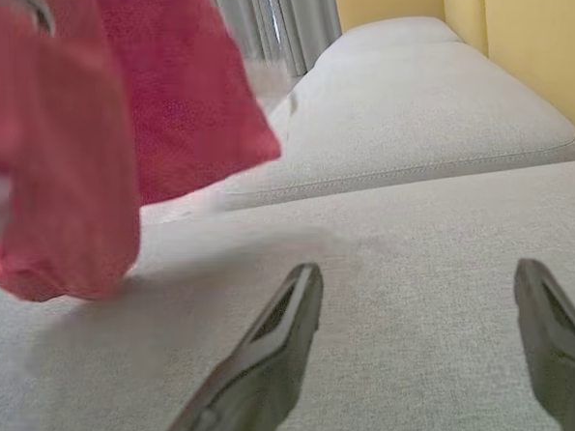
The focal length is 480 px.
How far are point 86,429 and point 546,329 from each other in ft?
0.808

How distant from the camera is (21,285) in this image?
315 millimetres

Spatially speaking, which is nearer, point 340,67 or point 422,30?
point 340,67

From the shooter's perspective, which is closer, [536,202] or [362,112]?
[536,202]

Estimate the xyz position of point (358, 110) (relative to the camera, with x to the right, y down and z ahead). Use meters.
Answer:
(0.117, -0.175, 0.795)

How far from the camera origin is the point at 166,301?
344 millimetres

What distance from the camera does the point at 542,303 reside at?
0.080m

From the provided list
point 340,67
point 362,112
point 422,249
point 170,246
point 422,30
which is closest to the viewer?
point 422,249

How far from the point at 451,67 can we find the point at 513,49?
0.211 metres

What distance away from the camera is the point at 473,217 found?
0.347 m

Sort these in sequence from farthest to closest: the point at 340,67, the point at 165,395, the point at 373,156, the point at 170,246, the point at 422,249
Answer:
the point at 340,67, the point at 373,156, the point at 170,246, the point at 422,249, the point at 165,395

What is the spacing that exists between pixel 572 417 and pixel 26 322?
1.246 feet

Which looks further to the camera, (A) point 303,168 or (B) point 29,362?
(A) point 303,168

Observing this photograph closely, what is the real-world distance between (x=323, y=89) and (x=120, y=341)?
2.652ft

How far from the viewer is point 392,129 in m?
0.676

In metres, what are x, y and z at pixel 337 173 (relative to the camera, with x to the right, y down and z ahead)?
(0.066, -0.056, 0.636)

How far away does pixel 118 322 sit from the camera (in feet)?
1.102

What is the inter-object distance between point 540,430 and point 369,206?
0.261 meters

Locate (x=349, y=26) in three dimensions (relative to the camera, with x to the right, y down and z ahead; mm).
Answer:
(350, -1070, 2733)

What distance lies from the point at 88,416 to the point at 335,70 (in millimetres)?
1114

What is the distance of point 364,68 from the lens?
1177mm

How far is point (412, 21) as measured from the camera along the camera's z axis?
224.5 cm

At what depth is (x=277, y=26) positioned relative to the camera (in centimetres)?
361.7
